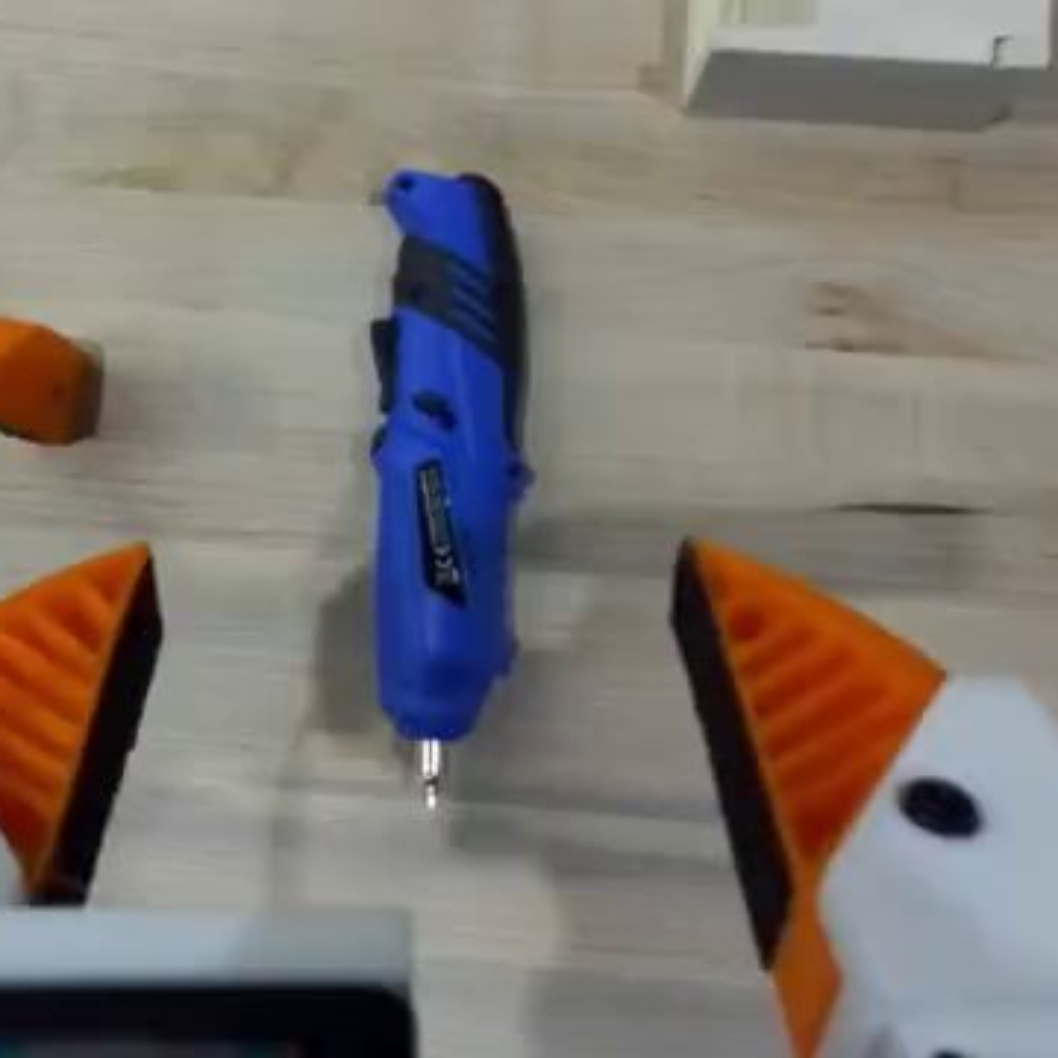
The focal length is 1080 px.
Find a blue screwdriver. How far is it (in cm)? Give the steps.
Position in the image: (451, 336)
Edges: (446, 177), (455, 738)
Size in pixels = √((455 - 446)² + (738 - 177)²) = 561 px
Actual size ≈ 19.8 cm
Depth = focal length × actual size / size in pixels = 1080 × 19.8 / 561 = 38.1 cm
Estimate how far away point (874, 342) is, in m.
0.408
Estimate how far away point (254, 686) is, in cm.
41.0
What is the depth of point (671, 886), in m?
0.397
